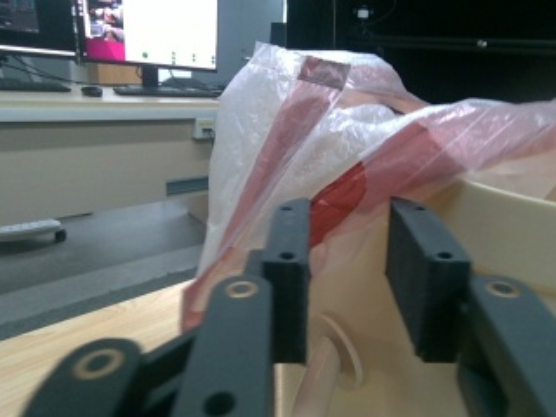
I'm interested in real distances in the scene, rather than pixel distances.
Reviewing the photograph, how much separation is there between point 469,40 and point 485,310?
4.394 ft

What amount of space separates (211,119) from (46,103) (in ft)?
1.89

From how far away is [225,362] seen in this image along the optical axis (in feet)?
0.19

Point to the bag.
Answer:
(308, 112)

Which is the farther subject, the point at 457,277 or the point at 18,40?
the point at 18,40

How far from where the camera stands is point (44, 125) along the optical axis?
1288mm

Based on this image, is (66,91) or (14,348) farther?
(66,91)

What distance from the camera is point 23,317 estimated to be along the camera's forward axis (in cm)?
138.2

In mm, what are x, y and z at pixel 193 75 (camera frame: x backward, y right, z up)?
(-1963, -423, 677)

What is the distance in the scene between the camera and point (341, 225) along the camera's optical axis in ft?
0.47

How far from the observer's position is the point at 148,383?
66 mm

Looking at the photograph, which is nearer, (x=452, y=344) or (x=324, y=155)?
(x=452, y=344)

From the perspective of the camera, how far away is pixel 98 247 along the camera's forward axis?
1.86 m

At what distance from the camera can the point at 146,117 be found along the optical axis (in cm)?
146.4

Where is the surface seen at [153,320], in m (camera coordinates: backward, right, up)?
(-0.497, -0.157, -0.143)

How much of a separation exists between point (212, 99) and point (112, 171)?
1.782ft

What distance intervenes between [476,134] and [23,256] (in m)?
2.01

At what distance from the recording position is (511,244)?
11.3 cm
